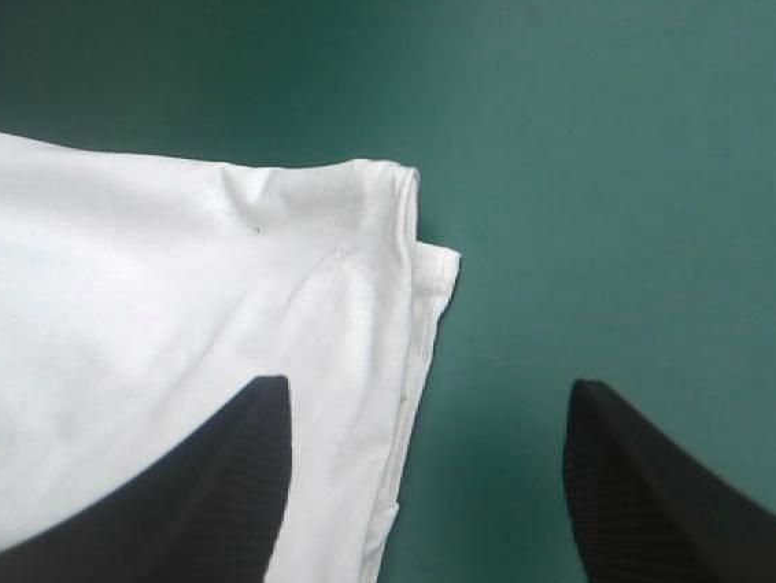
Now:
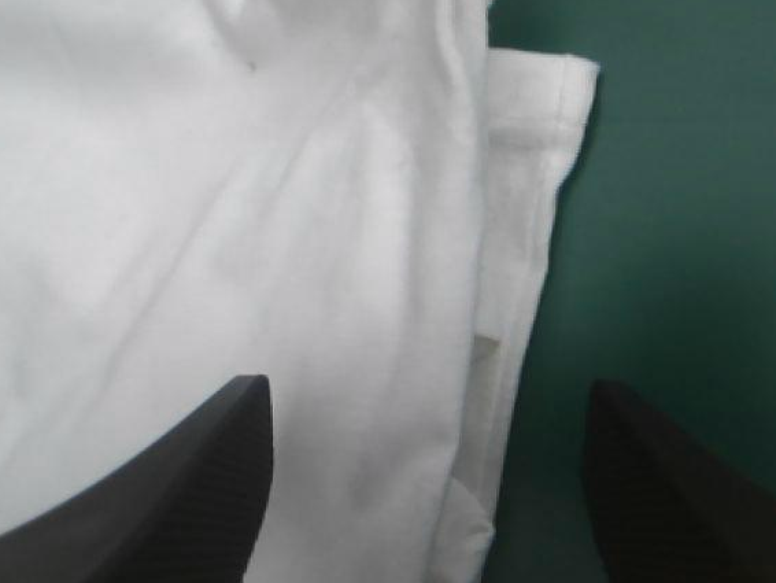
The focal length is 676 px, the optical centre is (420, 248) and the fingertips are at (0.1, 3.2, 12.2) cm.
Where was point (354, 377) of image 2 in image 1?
[336, 408]
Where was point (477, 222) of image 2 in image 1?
[408, 330]
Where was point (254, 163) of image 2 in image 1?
[258, 289]
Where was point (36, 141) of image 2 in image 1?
[83, 263]
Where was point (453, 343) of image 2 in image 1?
[394, 391]
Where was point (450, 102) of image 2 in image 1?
[401, 269]
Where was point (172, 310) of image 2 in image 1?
[205, 376]
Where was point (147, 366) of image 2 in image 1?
[180, 414]
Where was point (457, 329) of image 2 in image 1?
[396, 384]
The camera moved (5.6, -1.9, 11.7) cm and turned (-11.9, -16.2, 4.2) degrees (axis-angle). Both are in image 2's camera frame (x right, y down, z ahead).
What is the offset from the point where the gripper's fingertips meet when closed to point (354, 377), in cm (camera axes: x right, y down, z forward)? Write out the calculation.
Same point in image 1: (336, 408)
Lens distortion: small
With the camera's turn undone = (336, 408) rotated by (11.9, 16.2, -4.2) degrees = (535, 263)
Parallax in x = 535 - 354 = 181 px
Pixels from centre = 535 - 420 = 115 px
Depth = (focal length * move right - pixels from centre * move ahead) / parallax = (676 * 5.6 - 115 * 11.7) / 181 = (3785.6 - 1345.5) / 181 = 2440.1 / 181 = 13.5 cm
Right of the camera = (x - centre x) * depth / focal length = (354 - 420) * 13.5 / 676 = -1.3 cm
Down from the camera = (y - centre y) * depth / focal length = (377 - 248) * 13.5 / 676 = 2.6 cm
From the fingertips = (right, down, depth) - fingertips = (-1.3, 2.6, 13.5) - (0.1, 3.2, 12.2) = (-1.4, -0.6, 1.3) cm
Between the fingers? maybe
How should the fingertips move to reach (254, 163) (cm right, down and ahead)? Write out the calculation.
Same point in image 1: (258, 289)
Lens distortion: small
With the camera's turn undone = (258, 289) rotated by (11.9, 16.2, -4.2) degrees = (450, 152)
Parallax in x = 450 - 254 = 196 px
Pixels from centre = 450 - 420 = 30 px
Depth = (focal length * move right - pixels from centre * move ahead) / parallax = (676 * 5.6 - 30 * 11.7) / 196 = (3785.6 - 351) / 196 = 3434.6 / 196 = 17.5 cm
Right of the camera = (x - centre x) * depth / focal length = (254 - 420) * 17.5 / 676 = -4.3 cm
Down from the camera = (y - centre y) * depth / focal length = (163 - 248) * 17.5 / 676 = -2.2 cm
From the fingertips = (right, down, depth) - fingertips = (-4.3, -2.2, 17.5) - (0.1, 3.2, 12.2) = (-4.4, -5.4, 5.3) cm
Between the fingers? no
